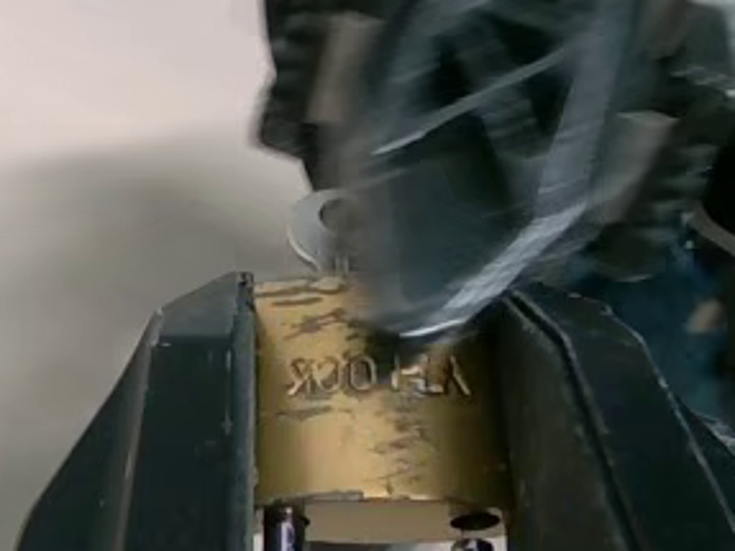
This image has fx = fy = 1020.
For this image, determine the depth of pixel (229, 372). Use cm.
8.0 cm.
How far does the camera sit from pixel (672, 206) in cm?
14.8 cm.
Tell me the distance between the camera and pixel (259, 372). Use cm.
8.9 cm.
From this vantage point, how far off is pixel (385, 506) in cm?
8.9 cm.
Distance of pixel (303, 301) from the lens in cm?
9.5 cm.
Give me the range from the camera to pixel (733, 329). Use cm.
19.1 cm.
Pixel (359, 452) — depth in cm?
8.8 cm.
Pixel (229, 372) to pixel (672, 206), how far in cm?
8.8 cm.
